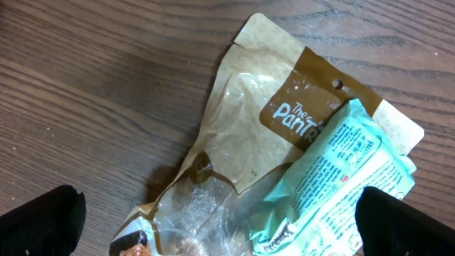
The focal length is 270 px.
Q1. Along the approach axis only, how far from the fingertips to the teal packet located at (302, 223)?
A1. around 5 cm

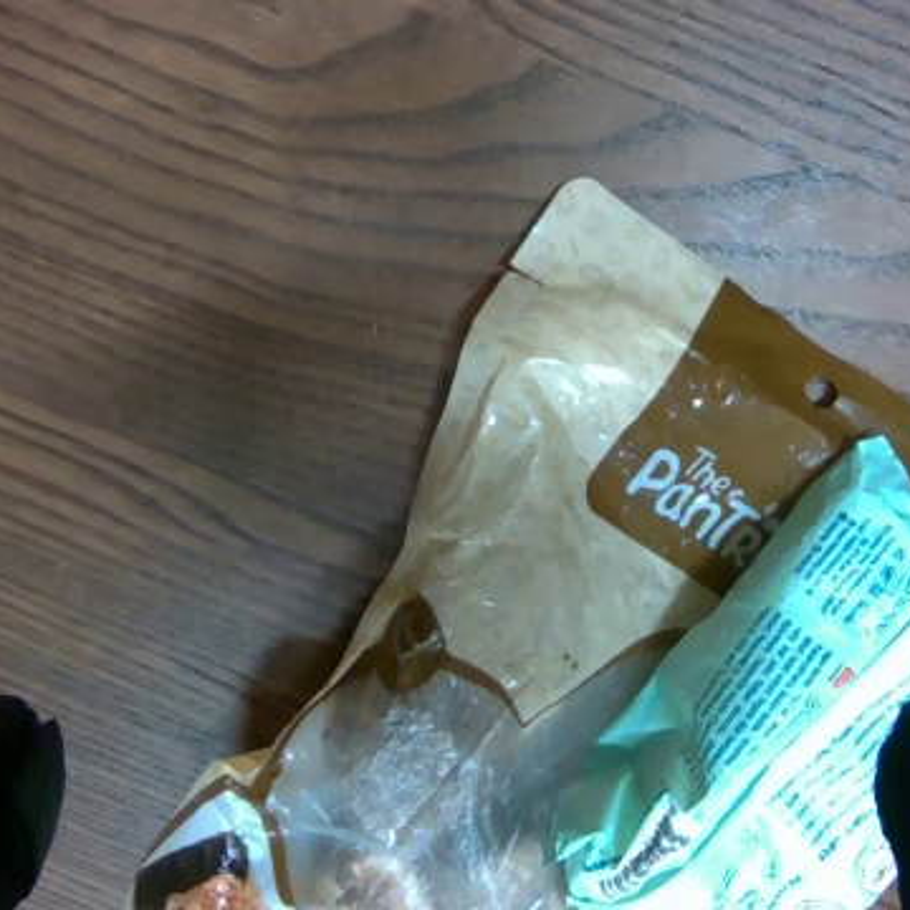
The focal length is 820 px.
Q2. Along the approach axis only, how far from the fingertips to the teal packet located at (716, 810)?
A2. around 5 cm

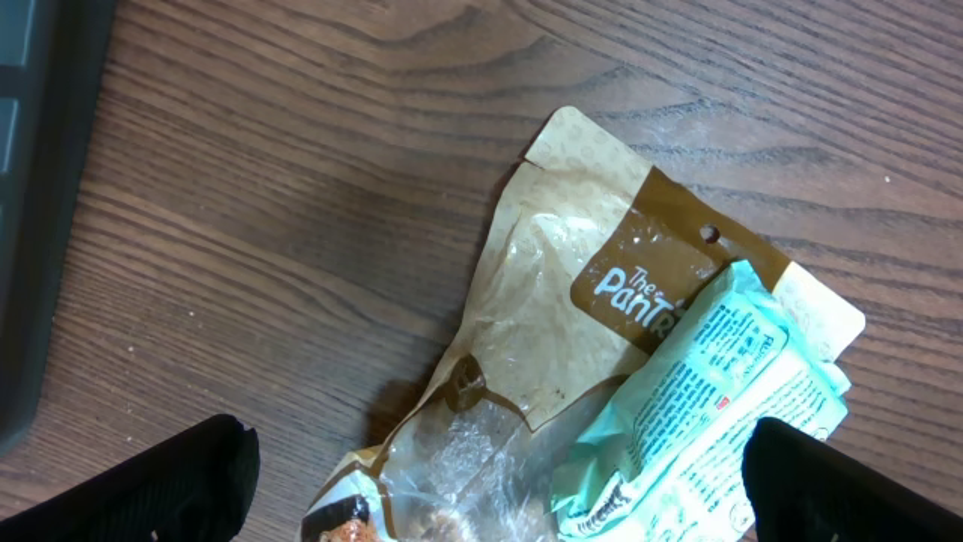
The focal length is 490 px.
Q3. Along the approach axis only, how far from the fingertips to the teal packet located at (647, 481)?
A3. around 5 cm

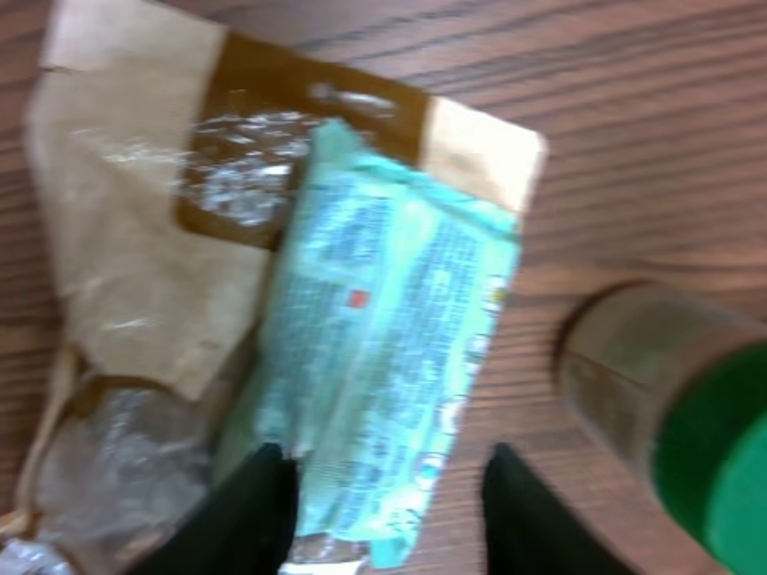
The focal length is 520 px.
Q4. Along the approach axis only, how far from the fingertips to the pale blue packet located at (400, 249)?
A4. around 7 cm

